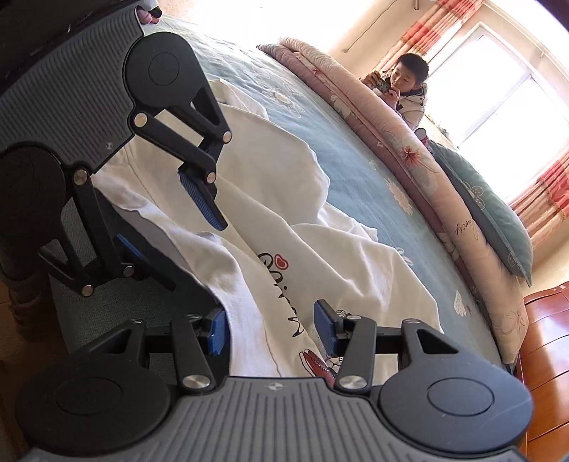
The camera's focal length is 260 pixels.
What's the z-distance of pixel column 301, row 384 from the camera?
Approximately 0.058 metres.
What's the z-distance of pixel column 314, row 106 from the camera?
Approximately 0.823 metres.
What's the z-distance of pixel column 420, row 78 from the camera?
Approximately 1.066 metres.
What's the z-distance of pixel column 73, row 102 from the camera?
Approximately 0.074 metres.
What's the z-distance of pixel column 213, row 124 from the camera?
Approximately 0.142 metres.
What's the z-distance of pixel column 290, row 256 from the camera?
Approximately 0.218 metres.
